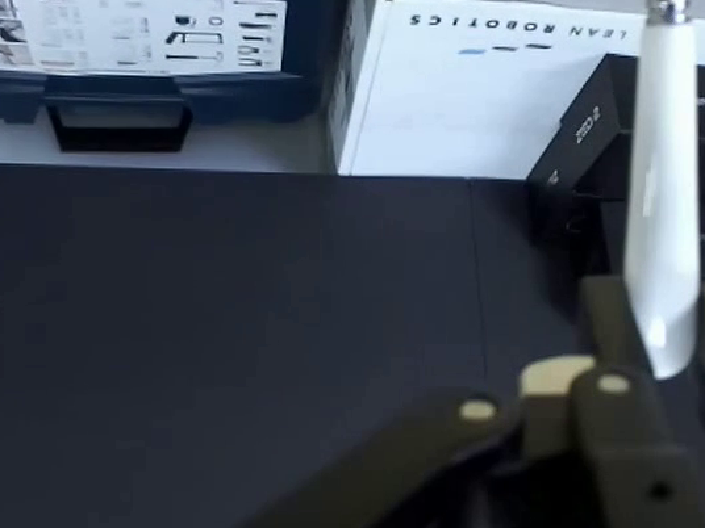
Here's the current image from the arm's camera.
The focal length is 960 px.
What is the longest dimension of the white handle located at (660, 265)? 5.9 cm.
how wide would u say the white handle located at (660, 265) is 1.1 cm.
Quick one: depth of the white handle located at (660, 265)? 16.0 cm.
